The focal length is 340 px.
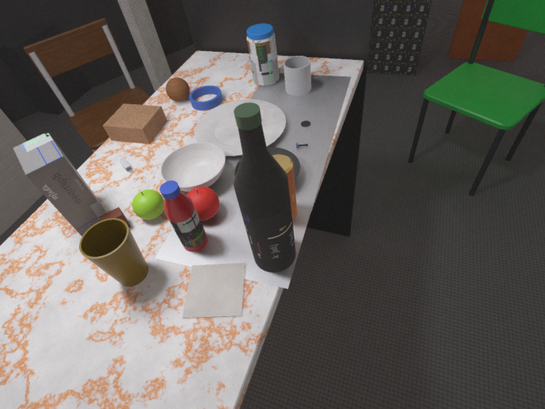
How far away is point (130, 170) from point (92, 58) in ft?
4.68

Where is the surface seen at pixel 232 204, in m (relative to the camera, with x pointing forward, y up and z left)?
(0.702, 0.001, 0.083)

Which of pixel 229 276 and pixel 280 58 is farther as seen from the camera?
pixel 280 58

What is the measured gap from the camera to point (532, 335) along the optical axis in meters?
1.33

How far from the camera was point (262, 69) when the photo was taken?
0.95 meters

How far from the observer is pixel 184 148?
2.545 ft

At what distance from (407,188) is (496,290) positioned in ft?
2.20

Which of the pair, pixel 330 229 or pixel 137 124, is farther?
pixel 330 229

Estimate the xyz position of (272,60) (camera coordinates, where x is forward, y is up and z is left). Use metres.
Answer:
(0.941, 0.400, 0.001)

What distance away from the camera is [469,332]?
4.486ft

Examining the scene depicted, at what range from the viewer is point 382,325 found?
1423 mm

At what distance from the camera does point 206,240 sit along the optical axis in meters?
0.64

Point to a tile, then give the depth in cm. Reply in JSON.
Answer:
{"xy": [215, 291], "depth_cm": 57.2}

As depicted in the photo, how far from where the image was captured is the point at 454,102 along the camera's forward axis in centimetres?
161.5

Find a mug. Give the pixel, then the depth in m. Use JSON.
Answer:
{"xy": [298, 76], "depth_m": 0.899}

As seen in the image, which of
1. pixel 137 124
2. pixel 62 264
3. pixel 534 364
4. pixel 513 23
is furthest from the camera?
pixel 513 23

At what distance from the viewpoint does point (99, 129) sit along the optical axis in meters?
1.80

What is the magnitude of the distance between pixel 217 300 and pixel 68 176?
0.34 metres

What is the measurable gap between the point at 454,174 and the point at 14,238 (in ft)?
6.58

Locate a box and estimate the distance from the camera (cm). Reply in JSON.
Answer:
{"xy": [135, 123], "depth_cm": 85.2}
